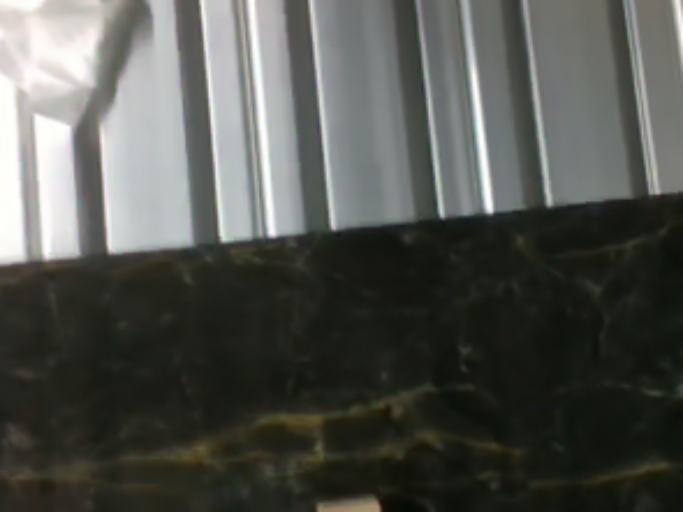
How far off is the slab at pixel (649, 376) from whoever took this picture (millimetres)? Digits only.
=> 366
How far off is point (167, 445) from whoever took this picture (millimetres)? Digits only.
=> 356
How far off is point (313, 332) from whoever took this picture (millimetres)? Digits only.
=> 364
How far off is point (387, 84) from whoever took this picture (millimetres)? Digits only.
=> 382
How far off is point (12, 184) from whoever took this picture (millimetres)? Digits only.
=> 371
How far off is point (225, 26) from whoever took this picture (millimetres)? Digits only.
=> 383
